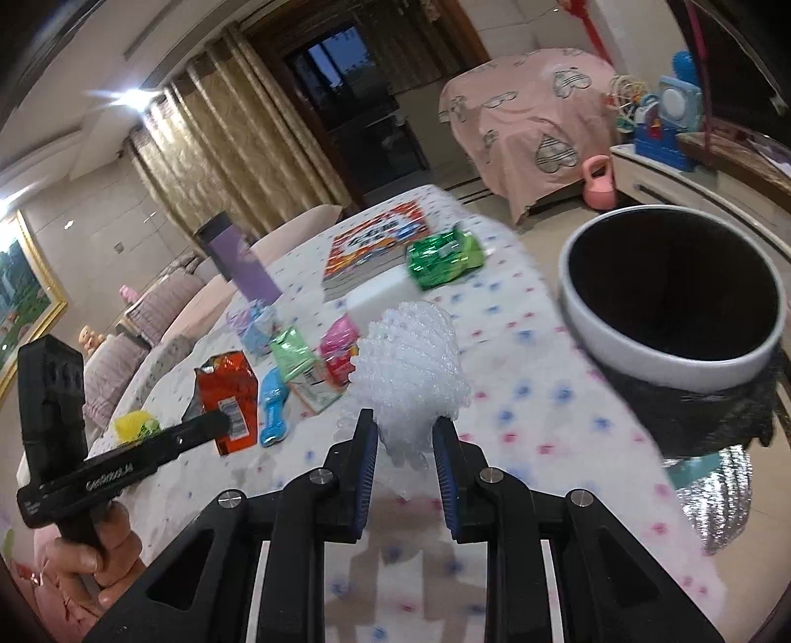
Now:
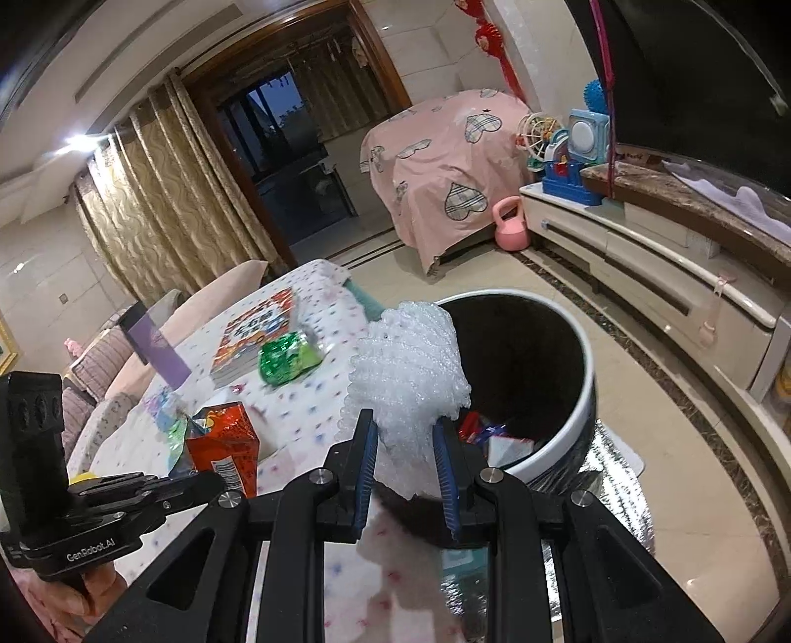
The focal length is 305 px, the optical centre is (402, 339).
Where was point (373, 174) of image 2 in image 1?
[454, 124]
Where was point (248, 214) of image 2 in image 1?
[321, 159]
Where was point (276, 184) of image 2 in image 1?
[345, 135]
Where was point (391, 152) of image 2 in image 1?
[475, 102]
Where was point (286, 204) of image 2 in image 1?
[356, 155]
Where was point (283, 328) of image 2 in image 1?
[422, 232]
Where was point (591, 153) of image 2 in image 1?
[682, 121]
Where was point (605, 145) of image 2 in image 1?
[695, 115]
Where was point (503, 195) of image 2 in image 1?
[592, 152]
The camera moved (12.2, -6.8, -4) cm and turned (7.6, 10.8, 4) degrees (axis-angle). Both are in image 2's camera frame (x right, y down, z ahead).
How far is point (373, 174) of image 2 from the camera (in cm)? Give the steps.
In image 1: (454, 124)
Lens distortion: too large to triangulate
Estimated depth ≈ 184.2 cm
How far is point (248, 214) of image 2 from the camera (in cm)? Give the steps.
In image 1: (321, 159)
Lens distortion: too large to triangulate
Estimated depth ≈ 193.8 cm
